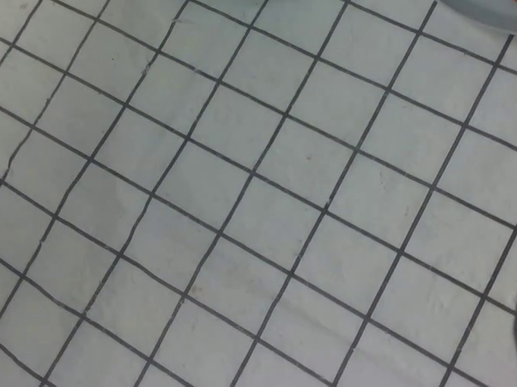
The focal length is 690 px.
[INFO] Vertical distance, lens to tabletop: 38.3 cm
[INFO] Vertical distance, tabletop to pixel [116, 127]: 0.0 cm
